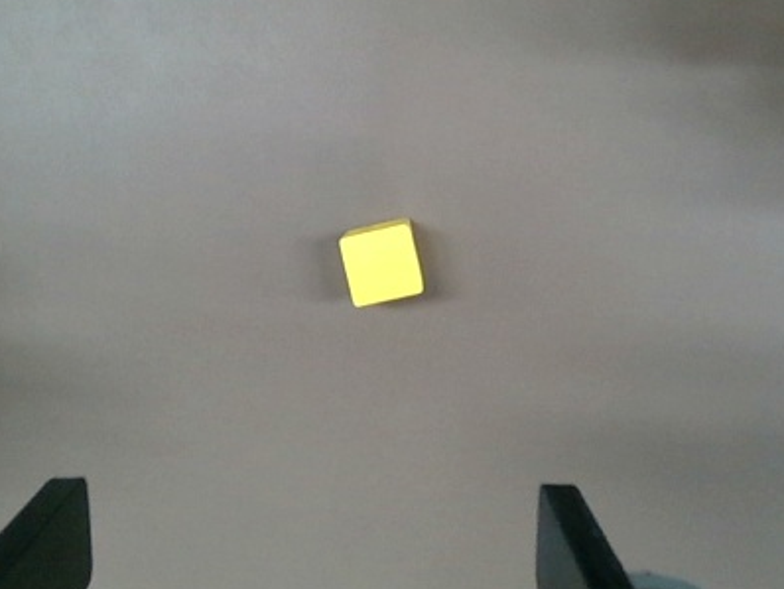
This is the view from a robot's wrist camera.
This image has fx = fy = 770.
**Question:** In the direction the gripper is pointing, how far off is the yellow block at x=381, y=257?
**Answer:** Around 362 mm

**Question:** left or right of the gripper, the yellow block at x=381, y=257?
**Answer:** Right

